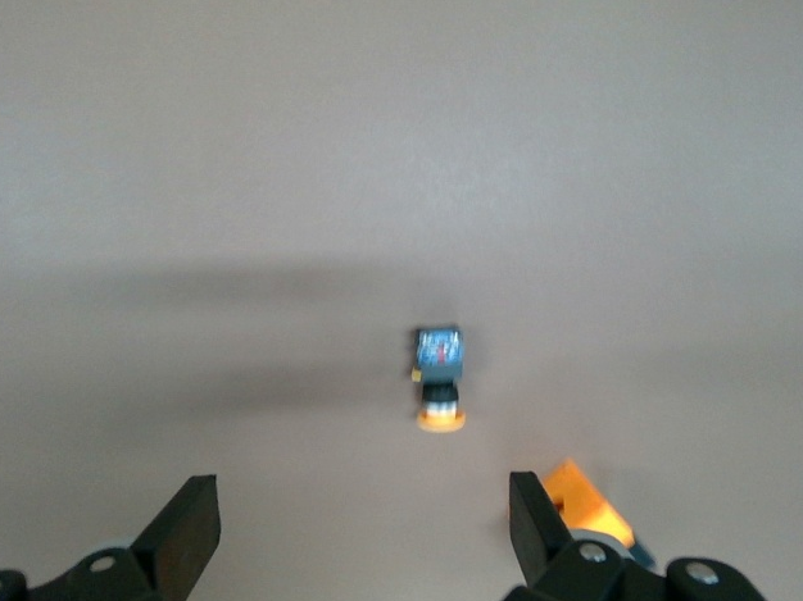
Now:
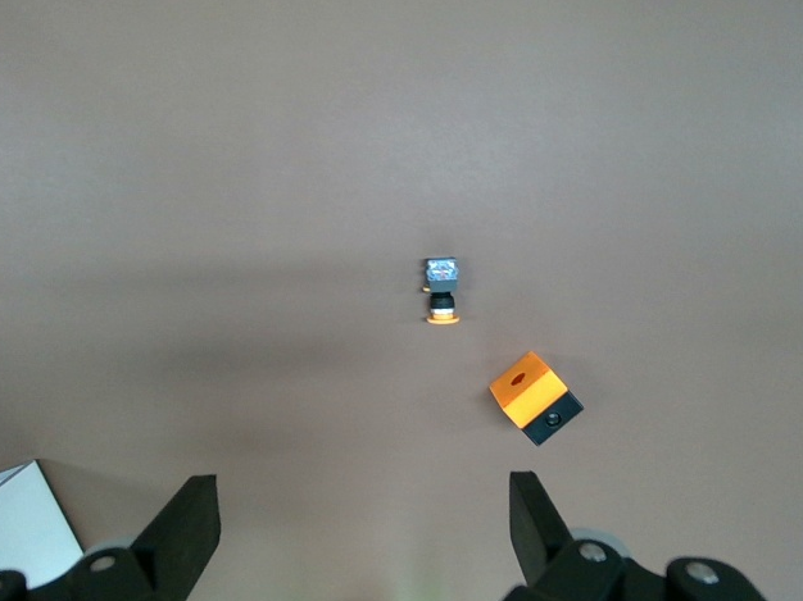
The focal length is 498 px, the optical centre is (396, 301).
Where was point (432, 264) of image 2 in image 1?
[426, 339]
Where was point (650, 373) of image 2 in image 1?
[741, 489]
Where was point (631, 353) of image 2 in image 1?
[714, 461]
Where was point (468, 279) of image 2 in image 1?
[479, 358]
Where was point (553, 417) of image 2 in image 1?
hidden
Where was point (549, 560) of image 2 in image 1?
on the gripper
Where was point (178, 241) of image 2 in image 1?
[45, 301]
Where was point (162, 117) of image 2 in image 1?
[14, 114]
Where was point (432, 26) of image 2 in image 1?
out of view
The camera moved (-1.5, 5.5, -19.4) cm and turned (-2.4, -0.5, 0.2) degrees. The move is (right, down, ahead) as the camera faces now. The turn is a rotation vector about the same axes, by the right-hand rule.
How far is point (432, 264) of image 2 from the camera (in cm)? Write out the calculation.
Match in image 1: (426, 339)
Lens distortion: small
With the camera's turn undone = (426, 339) rotated by (2.4, 0.5, -0.2) degrees = (430, 318)
Shift in y = 318 − 264 = 54 px
Pixels from centre = 318 − 301 = 17 px
Depth = (focal length × move down − pixels from centre × move ahead) ÷ shift = (498 × 5.5 − 17 × (-19.4)) ÷ 54 = (2739 − (-329.8)) ÷ 54 = 3068.8 ÷ 54 = 56.8 cm
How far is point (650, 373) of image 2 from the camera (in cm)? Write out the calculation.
Match in image 1: (741, 489)
Lens distortion: small
With the camera's turn undone = (741, 489) rotated by (2.4, 0.5, -0.2) degrees = (743, 465)
Shift in x = 743 − 650 = 93 px
Pixels from centre = 743 − 396 = 347 px
Depth = (focal length × move right − pixels from centre × move ahead) ÷ shift = (498 × (-1.5) − 347 × (-19.4)) ÷ 93 = (-747 − (-6731.8)) ÷ 93 = 5984.8 ÷ 93 = 64.4 cm
